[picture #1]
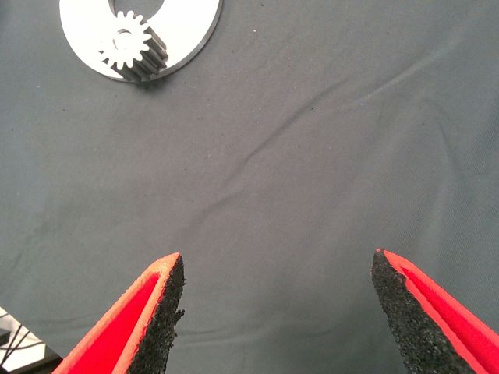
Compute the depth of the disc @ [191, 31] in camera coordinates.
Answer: 0.225 m.
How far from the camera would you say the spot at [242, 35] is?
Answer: 0.226 m.
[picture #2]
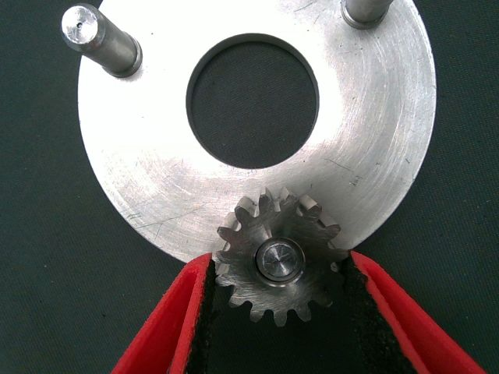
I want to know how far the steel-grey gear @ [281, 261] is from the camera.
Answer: 0.086 m.
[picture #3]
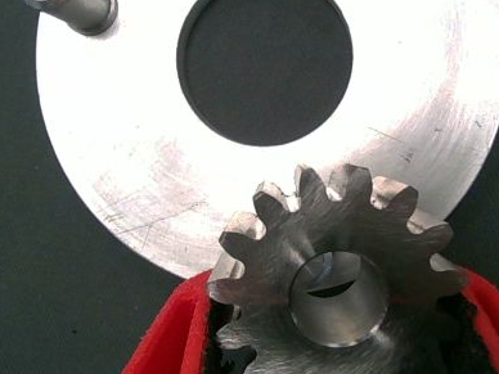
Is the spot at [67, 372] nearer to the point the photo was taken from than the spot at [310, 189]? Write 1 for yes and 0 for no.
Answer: 0
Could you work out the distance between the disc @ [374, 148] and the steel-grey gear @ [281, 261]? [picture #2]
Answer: 0.058 m.
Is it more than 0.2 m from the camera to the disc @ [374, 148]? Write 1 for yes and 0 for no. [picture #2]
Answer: 0
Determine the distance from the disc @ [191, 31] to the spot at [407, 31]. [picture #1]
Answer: 0.156 m.
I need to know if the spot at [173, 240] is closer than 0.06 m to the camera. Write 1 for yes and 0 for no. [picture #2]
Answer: 0
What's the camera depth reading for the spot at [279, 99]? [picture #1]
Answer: 0.220 m.
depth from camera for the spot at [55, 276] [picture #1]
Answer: 0.241 m.
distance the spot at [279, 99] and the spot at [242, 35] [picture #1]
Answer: 0.058 m.
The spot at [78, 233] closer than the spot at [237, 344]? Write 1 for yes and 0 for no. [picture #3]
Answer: 0
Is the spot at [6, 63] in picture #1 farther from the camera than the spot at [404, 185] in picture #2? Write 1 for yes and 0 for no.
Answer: 1
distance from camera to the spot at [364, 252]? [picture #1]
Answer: 0.207 m.
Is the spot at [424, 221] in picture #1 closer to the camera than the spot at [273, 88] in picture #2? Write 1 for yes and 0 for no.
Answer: 0
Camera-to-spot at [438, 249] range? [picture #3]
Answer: 0.075 m.
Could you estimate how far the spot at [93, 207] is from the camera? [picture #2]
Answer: 0.124 m.
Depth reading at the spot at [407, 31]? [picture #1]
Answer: 0.209 m.
